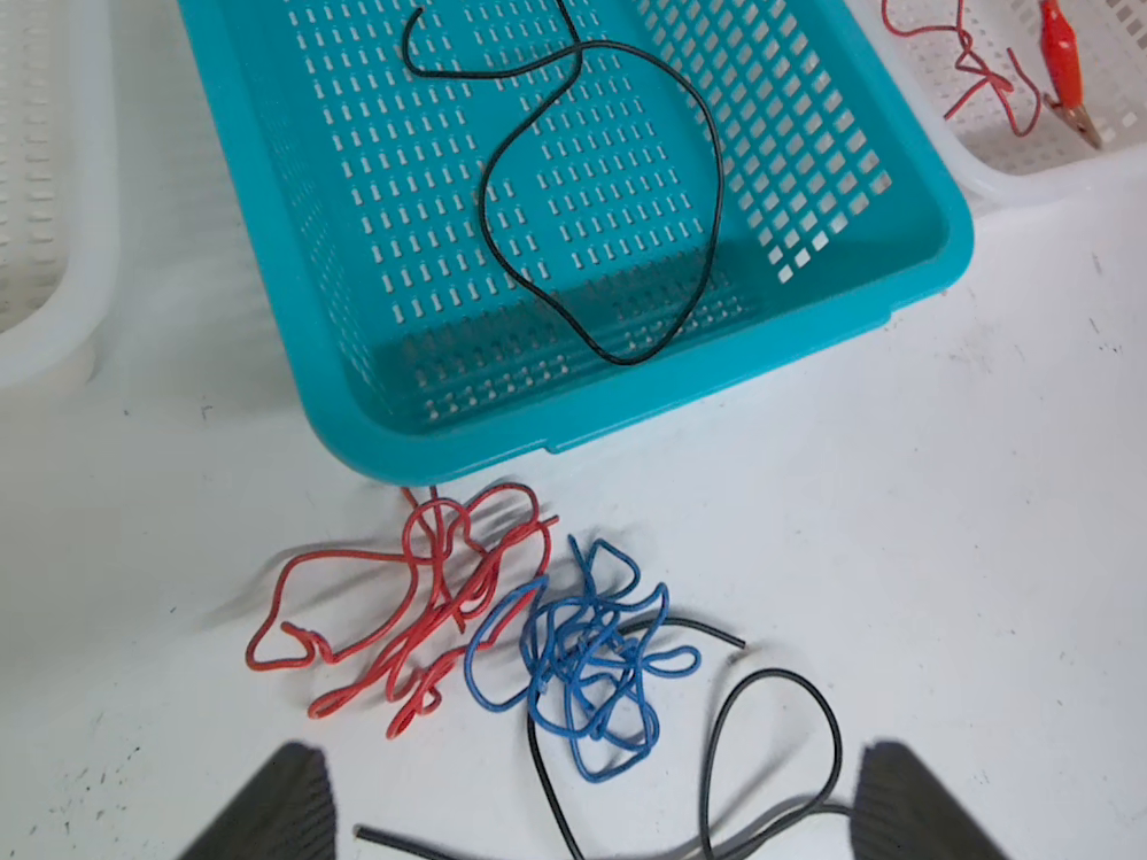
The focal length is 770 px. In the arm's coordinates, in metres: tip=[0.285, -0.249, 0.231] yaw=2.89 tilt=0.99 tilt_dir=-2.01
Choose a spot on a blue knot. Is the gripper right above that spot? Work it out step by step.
Blue knot: pixel (586, 664)
Where the gripper would land: (438, 788)
Gap right in the image ≈ 0.054 m
Gap up in the image ≈ 0.041 m
Image right, in the arm's axes = (cos(yaw), sin(yaw)) = (cos(2.89), sin(2.89)) = (-0.969, 0.249)
Image up, in the arm's axes = (-sin(yaw), cos(yaw)) = (-0.249, -0.969)
Move = gap right × image right + gap up × image up = 0.054 × (-0.969, 0.249) + 0.041 × (-0.249, -0.969) = (-0.063, -0.026) m
Target = tip + move = (0.285, -0.249) + (-0.063, -0.026) = (0.222, -0.275) m
Distance to move = √((-0.063)² + (-0.026)²) = 0.068 m
Lined up (within 0.02 m)? 0.068 ≥ 0.02, so no
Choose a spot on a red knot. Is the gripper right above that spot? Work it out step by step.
Red knot: pixel (404, 603)
Where the gripper would land: (438, 788)
Gap right in the image ≈ -0.019 m
Gap up in the image ≈ 0.055 m
Image right, in the arm's axes = (cos(yaw), sin(yaw)) = (cos(2.89), sin(2.89)) = (-0.969, 0.249)
Image up, in the arm's axes = (-sin(yaw), cos(yaw)) = (-0.249, -0.969)
Move = gap right × image right + gap up × image up = -0.019 × (-0.969, 0.249) + 0.055 × (-0.249, -0.969) = (0.005, -0.058) m
Target = tip + move = (0.285, -0.249) + (0.005, -0.058) = (0.290, -0.307) m
Distance to move = √(0.005² + (-0.058)²) = 0.058 m
Lined up (within 0.02 m)? 0.058 ≥ 0.02, so no
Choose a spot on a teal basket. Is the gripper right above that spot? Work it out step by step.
Teal basket: pixel (454, 455)
Where the gripper would land: (438, 788)
Gap right in the image ≈ -0.012 m, after correcting for the viewing angle (in raw pixels, the point is right of the landing spot)
Gap up in the image ≈ 0.079 m
Image right, in the arm's axes = (cos(yaw), sin(yaw)) = (cos(2.89), sin(2.89)) = (-0.969, 0.249)
Image up, in the arm's axes = (-sin(yaw), cos(yaw)) = (-0.249, -0.969)
Move = gap right × image right + gap up × image up = -0.012 × (-0.969, 0.249) + 0.079 × (-0.249, -0.969) = (-0.008, -0.080) m
Target = tip + move = (0.285, -0.249) + (-0.008, -0.080) = (0.277, -0.329) m
Distance to move = √((-0.008)² + (-0.080)²) = 0.080 m
Lined up (within 0.02 m)? 0.080 ≥ 0.02, so no
